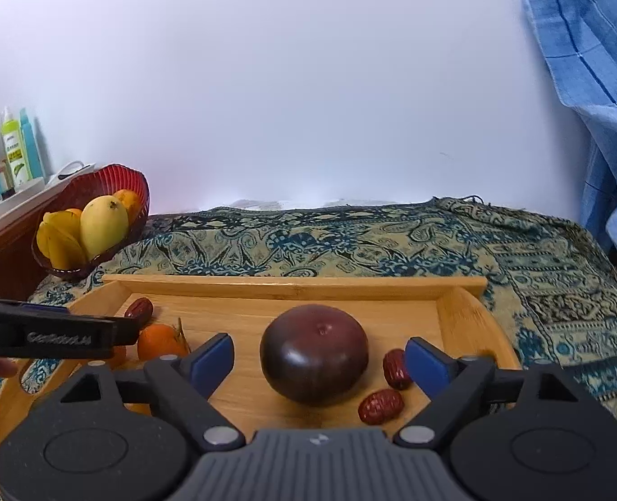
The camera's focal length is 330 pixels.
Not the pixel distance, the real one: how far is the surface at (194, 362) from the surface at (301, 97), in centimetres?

About 51.0 centimetres apart.

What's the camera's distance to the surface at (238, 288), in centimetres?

I'd say 29.0 centimetres.

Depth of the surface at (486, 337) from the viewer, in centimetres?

Roughly 18.6 centimetres.

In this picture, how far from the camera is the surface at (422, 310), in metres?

I'd say 0.253 metres.

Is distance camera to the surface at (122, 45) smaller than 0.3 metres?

No

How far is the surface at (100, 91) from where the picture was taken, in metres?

I'd say 0.552 metres.

